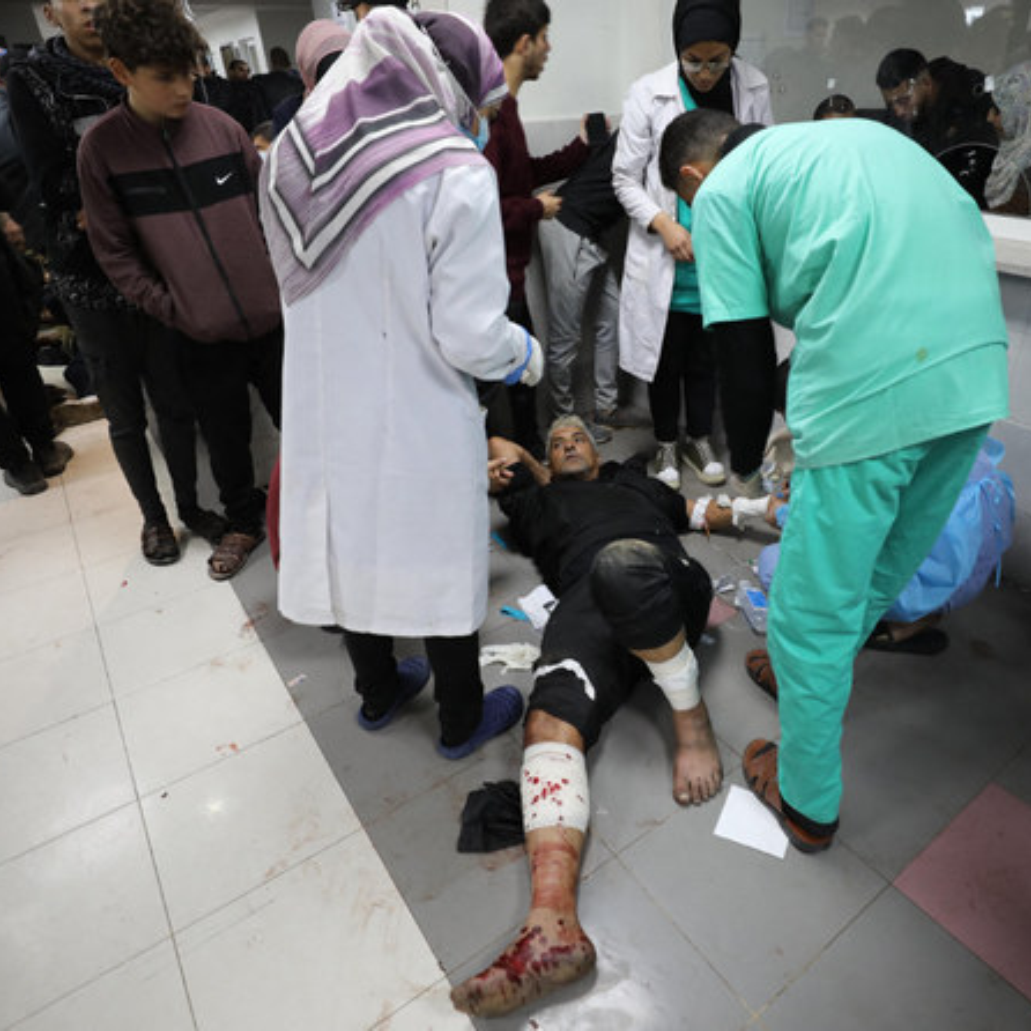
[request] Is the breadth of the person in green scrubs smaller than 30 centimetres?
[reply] no
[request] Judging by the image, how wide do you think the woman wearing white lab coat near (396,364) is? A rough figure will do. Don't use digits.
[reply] fifty centimetres
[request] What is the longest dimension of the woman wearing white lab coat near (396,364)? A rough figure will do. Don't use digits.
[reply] one hundred fifty centimetres
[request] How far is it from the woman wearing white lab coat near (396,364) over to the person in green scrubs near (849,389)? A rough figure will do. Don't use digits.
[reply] eighty-nine centimetres
